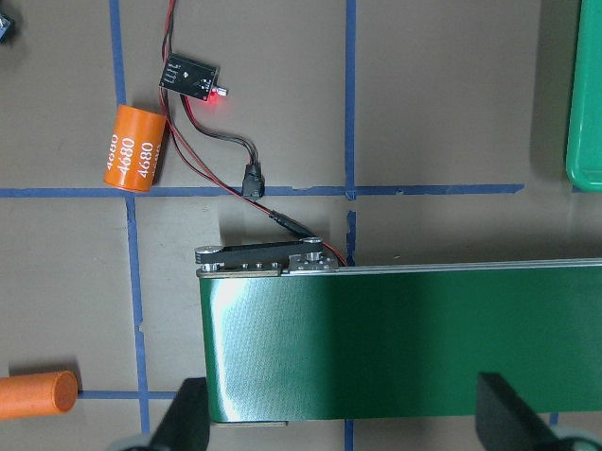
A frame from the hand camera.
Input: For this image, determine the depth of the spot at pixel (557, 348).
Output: ~16.3 inches.
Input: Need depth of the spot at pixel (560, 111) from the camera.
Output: ~17.9 inches.
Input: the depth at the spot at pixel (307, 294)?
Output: ~16.3 inches.
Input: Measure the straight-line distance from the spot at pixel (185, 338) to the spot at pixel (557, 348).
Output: ~15.2 inches.
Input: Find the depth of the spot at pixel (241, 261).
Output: ~16.6 inches.
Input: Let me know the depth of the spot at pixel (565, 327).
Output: ~16.2 inches.
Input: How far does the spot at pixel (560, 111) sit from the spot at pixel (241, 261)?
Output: ~14.3 inches.
